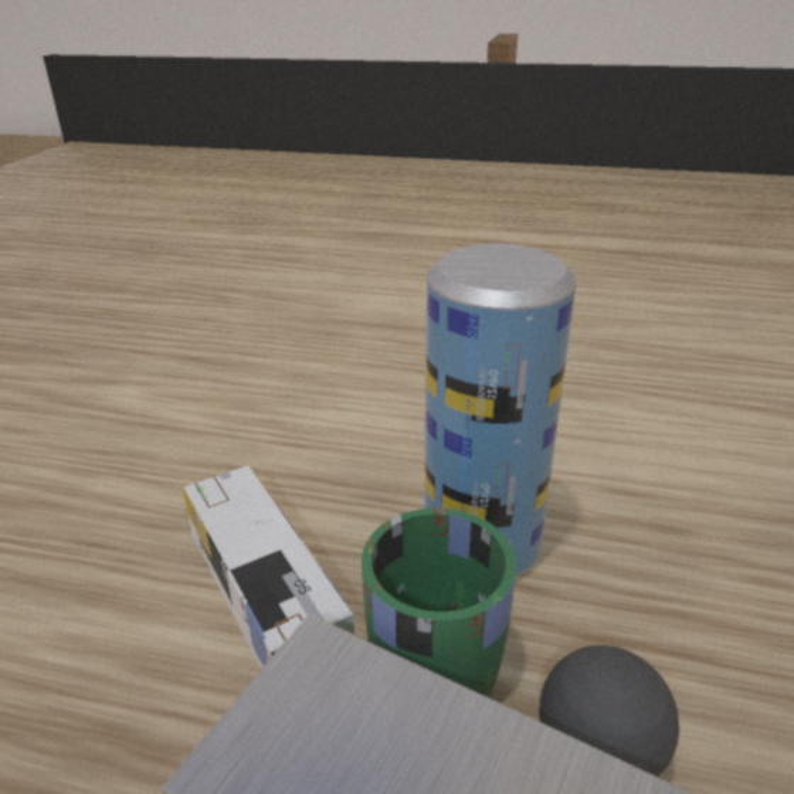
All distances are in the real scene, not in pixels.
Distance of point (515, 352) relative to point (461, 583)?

approx. 3.6 in

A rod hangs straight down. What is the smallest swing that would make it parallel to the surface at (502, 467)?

approx. 0°

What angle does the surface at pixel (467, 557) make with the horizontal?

approx. 89°

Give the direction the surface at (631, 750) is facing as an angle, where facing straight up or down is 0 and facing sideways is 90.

approx. 61°

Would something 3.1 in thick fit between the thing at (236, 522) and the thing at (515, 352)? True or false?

false

